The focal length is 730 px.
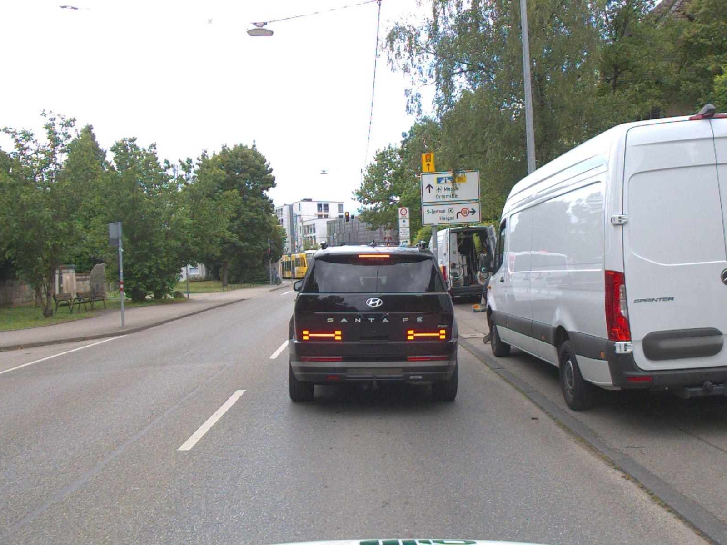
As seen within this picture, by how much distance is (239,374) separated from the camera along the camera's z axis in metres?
10.3

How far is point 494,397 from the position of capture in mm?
8401

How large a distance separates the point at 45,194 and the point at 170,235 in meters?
10.3

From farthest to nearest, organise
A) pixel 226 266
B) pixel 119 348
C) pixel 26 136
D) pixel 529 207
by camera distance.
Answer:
pixel 226 266
pixel 26 136
pixel 119 348
pixel 529 207

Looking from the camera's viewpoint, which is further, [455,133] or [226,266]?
[226,266]

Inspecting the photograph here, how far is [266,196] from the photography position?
204 ft

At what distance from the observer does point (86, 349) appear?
16106 millimetres

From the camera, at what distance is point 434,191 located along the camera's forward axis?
25.1 meters

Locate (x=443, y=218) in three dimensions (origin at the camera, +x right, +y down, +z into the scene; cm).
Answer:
(274, -177, 2511)

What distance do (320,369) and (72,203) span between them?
19.8 metres

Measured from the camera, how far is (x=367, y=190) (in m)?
64.6

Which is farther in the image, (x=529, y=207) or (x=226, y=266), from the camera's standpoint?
(x=226, y=266)

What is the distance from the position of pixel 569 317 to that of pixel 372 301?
201 centimetres

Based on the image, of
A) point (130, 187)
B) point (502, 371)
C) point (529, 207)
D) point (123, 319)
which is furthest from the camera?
point (130, 187)

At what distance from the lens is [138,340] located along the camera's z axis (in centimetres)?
1771

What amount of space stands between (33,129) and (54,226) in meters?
2.93

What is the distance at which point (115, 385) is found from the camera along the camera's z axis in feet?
33.0

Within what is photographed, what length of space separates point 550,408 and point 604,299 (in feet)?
5.55

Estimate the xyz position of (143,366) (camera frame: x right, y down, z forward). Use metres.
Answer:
(-3.54, 1.45, 11.90)

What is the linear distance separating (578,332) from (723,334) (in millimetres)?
1455

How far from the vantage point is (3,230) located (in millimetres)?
24097

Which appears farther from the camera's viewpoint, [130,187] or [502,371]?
[130,187]

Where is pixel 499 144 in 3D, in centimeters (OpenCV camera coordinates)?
(401, -361, 2162)
